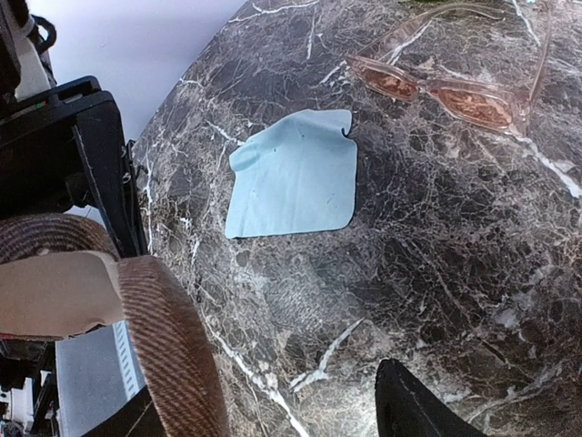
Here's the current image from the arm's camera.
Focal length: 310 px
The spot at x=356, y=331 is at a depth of 18.5 cm.
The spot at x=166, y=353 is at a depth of 6.4 cm.
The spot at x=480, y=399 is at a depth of 12.3 cm.
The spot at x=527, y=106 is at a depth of 15.4 cm.
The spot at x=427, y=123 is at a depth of 20.2 cm.
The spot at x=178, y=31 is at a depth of 56.1 cm.
